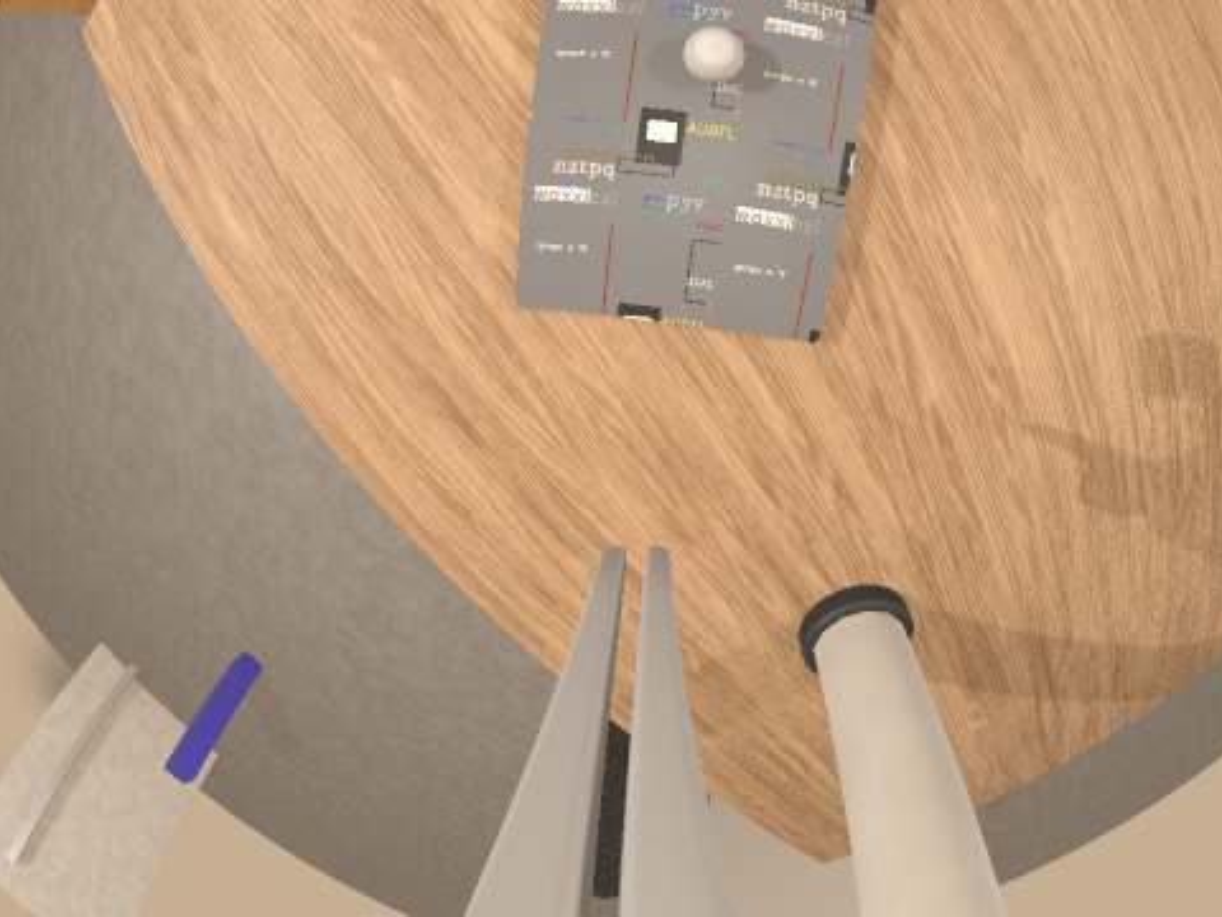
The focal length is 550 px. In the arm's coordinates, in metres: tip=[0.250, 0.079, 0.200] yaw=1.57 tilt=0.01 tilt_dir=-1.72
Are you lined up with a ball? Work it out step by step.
Ball: pixel (714, 54)
Where the gripper would land: (667, 315)
Gap right in the image ≈ 0.024 m
Gap up in the image ≈ 0.128 m
Image right, in the arm's axes = (cos(yaw), sin(yaw)) = (cos(1.57), sin(1.57)) = (0.001, 1.000)
Image up, in the arm's axes = (-sin(yaw), cos(yaw)) = (-1.000, 0.001)
Move = gap right × image right + gap up × image up = 0.024 × (0.001, 1.000) + 0.128 × (-1.000, 0.001) = (-0.128, 0.024) m
Goal = tip + move = (0.250, 0.079) + (-0.128, 0.024) = (0.122, 0.103) m
Distance to move = √((-0.128)² + 0.024²) = 0.130 m
Lined up (within 0.02 m)? 0.130 ≥ 0.02, so no
